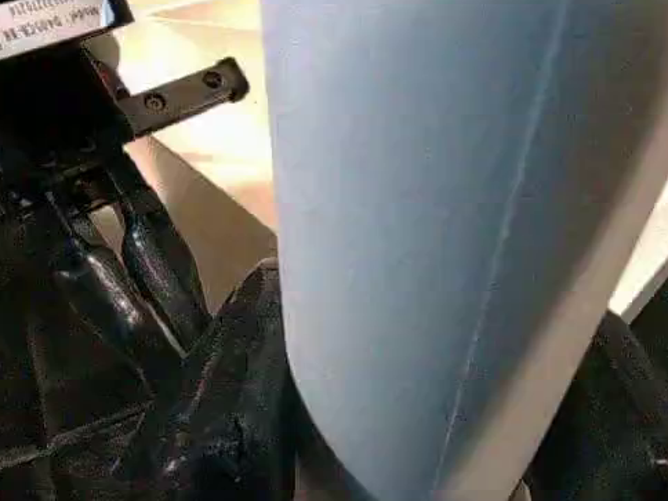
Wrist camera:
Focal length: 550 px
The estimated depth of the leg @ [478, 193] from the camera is 0.05 metres.
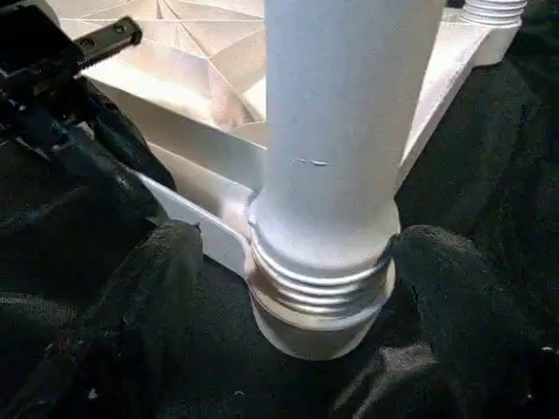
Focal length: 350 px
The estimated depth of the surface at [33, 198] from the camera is 0.20 metres.
